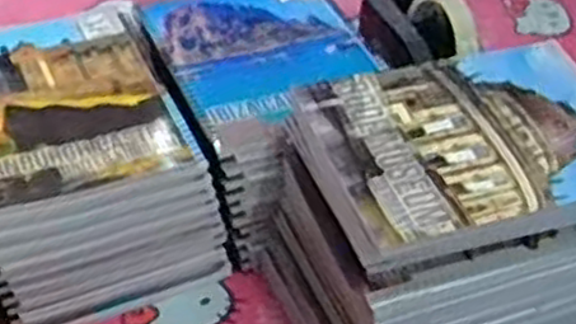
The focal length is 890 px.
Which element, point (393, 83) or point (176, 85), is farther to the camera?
point (176, 85)

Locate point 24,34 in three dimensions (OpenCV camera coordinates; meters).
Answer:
(-0.196, -0.094, 0.688)

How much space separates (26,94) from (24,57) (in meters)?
0.042

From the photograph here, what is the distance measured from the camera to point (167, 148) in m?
0.591

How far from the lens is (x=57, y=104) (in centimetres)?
62.8

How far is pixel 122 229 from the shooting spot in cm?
60.0

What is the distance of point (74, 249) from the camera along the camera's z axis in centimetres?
58.9

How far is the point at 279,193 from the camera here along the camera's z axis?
0.627 meters

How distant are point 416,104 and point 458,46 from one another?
184 millimetres

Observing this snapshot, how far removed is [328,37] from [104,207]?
0.756 ft

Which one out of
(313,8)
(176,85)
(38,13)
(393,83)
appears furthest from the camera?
(38,13)

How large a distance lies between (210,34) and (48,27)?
0.396 feet

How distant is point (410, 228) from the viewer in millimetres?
483

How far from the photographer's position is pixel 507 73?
592 mm

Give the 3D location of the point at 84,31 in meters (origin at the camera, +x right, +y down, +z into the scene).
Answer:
(-0.153, -0.098, 0.691)

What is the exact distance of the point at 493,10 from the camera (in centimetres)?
99.0

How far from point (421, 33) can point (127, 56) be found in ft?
0.827

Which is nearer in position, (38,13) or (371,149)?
(371,149)

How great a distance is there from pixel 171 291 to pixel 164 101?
0.140 m

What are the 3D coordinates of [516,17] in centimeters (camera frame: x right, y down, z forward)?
(25.2, -15.9, 97.4)

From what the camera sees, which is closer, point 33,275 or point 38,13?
point 33,275

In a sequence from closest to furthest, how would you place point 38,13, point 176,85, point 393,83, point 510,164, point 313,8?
point 510,164, point 393,83, point 176,85, point 313,8, point 38,13

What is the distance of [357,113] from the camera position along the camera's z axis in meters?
0.557
